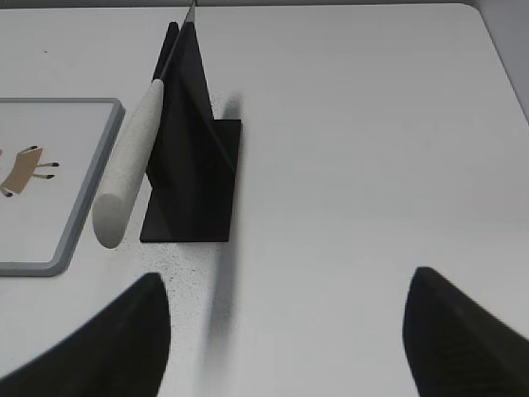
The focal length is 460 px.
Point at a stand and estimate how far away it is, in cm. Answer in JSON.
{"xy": [192, 161], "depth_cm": 40.0}
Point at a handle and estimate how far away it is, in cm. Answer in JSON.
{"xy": [128, 170], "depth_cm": 26.7}
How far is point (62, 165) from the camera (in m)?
0.459
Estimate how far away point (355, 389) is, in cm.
33.2
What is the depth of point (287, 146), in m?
0.477
